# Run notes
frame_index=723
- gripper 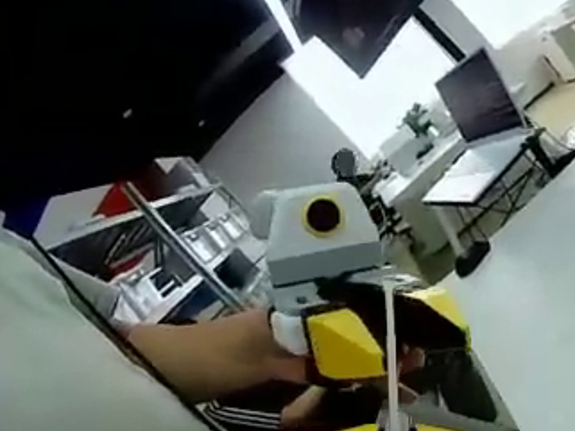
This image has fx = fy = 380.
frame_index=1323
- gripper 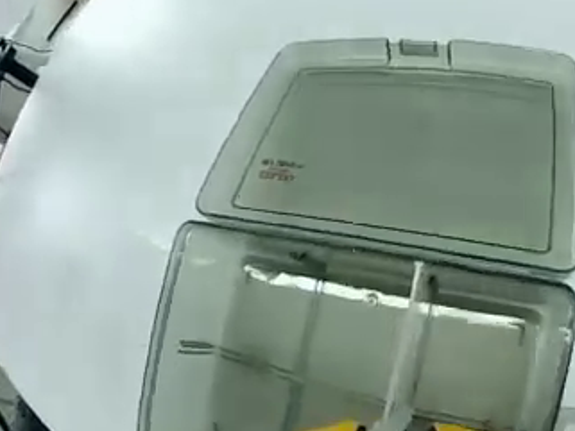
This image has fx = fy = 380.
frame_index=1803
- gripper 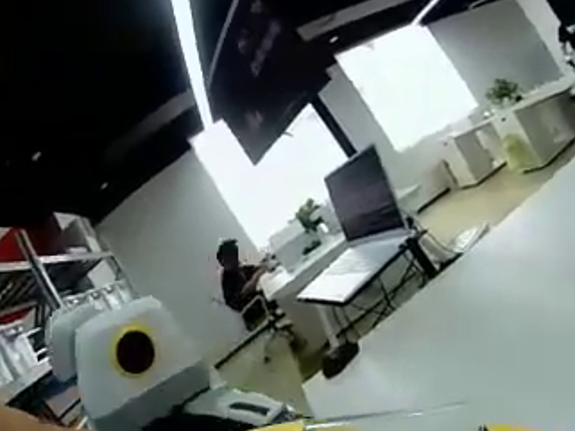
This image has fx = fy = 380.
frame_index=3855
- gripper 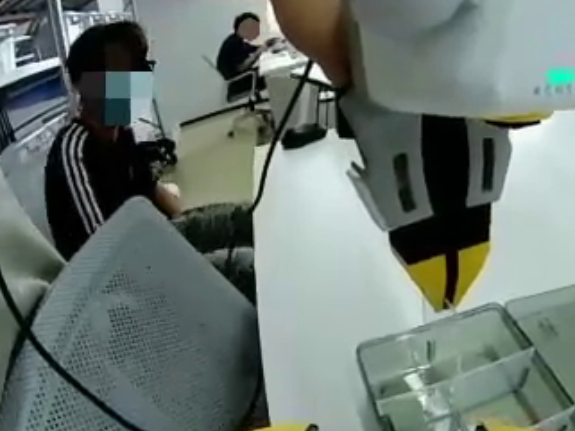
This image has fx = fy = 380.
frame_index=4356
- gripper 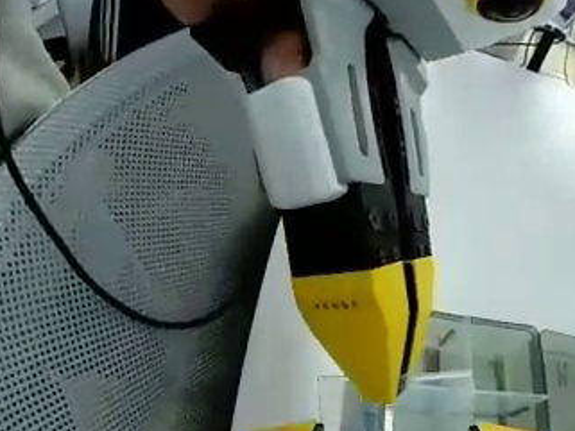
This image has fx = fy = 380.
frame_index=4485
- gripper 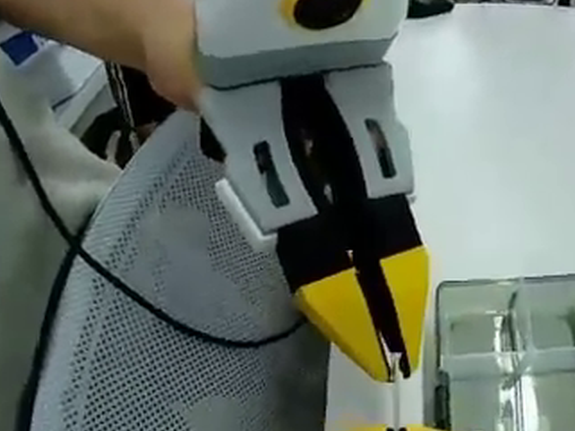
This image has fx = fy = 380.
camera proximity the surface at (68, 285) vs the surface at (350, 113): The surface at (350, 113).
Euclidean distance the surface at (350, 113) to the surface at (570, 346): 0.22 meters.
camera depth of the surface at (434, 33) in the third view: 4.91 meters.
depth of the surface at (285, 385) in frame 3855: 0.29 meters.
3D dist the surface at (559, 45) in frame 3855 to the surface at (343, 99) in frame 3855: 0.08 meters.
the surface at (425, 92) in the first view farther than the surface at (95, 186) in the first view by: 1.22 meters.
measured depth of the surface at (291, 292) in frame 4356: 0.28 meters.
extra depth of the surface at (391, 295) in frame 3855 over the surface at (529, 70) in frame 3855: 0.28 meters.
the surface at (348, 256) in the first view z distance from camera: 0.25 meters.
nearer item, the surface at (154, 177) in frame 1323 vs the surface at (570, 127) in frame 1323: The surface at (570, 127) in frame 1323.
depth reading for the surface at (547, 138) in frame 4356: 0.46 meters.
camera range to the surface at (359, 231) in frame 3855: 0.46 meters.
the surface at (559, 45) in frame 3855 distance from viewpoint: 0.07 meters.
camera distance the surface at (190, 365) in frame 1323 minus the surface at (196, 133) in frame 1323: -0.09 meters.
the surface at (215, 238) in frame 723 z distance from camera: 2.77 meters.
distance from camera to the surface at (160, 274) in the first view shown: 2.05 meters.
